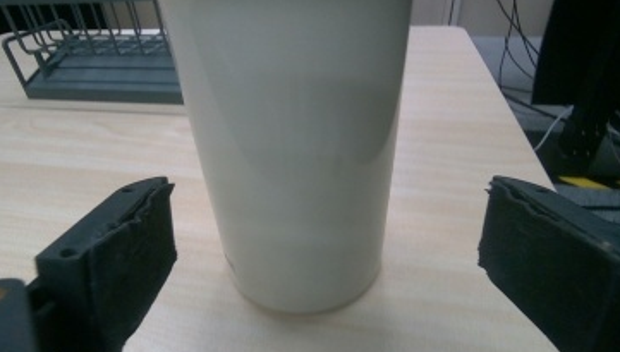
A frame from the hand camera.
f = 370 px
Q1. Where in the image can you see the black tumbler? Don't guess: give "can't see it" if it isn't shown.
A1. can't see it

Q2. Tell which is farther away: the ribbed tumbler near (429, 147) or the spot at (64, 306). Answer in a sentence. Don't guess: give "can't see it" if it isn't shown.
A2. can't see it

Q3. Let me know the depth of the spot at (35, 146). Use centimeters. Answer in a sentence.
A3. It's 30.9 cm away.

